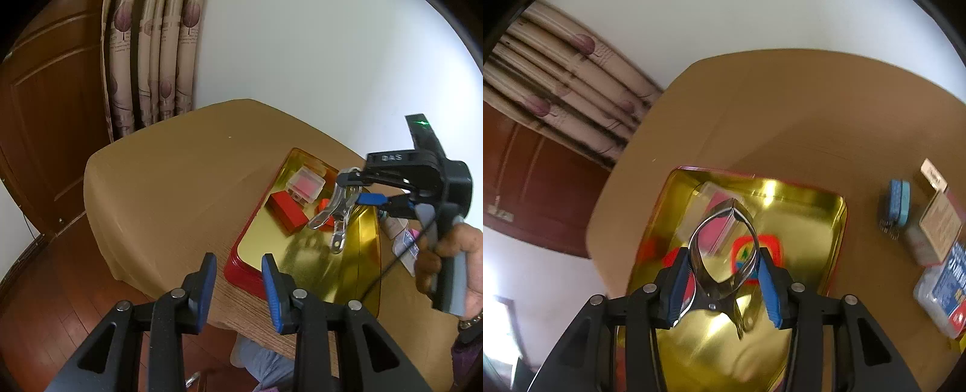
Prompt: Report the depth value at the tray located at (305, 259). (in inches) Use a full sentence.
Response: In camera coordinates, the tray located at (305, 259) has a depth of 9.2 inches.

Prompt: Which is further into the scene, the point at (117, 177) or the point at (387, 133)? Use a full sentence.
Response: For the point at (117, 177) versus the point at (387, 133), the deeper object is the point at (387, 133).

Prompt: Depth estimate for the point at (296, 72), please. (in inches) Use a full sentence.
Response: Measured from the camera, the point at (296, 72) is 19.0 inches away.

Prompt: Estimate depth: the point at (324, 291). (in inches) Use a full sentence.
Response: The distance between the lens and the point at (324, 291) is 8.1 inches.

Prompt: Need to know the nearer one: the point at (221, 90) or the point at (117, 172). Use a full sentence.
Response: Of the point at (117, 172) and the point at (221, 90), the one nearer the lens is the point at (117, 172).

Prompt: At what distance from the camera does the point at (298, 205) appear, in inches? Use a full sentence.
Response: The point at (298, 205) lies at roughly 11.7 inches from the camera.

Prompt: Distance of the point at (298, 205) relative to the tray located at (305, 259), in inches? Use a full sentence.
Response: The tray located at (305, 259) and the point at (298, 205) are 3.8 inches apart.

